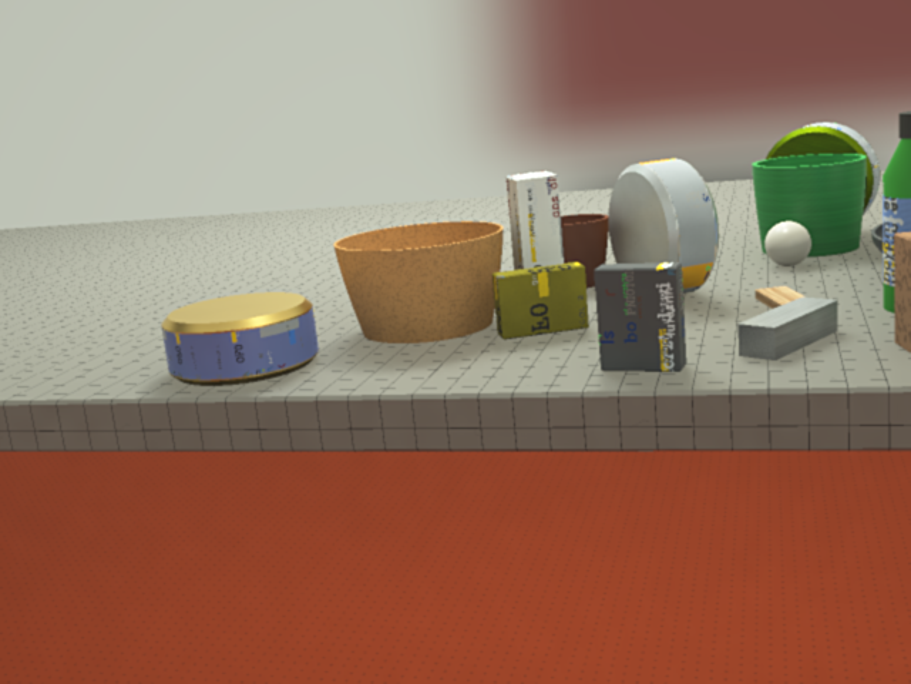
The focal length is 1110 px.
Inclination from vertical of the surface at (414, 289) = 11 degrees
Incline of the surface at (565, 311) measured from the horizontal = 90 degrees
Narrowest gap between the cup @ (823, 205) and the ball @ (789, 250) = 1.3 centimetres
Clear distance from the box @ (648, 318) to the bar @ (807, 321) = 2.9 centimetres
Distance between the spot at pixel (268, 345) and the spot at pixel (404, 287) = 8.8 centimetres
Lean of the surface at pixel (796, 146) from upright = 1 degree
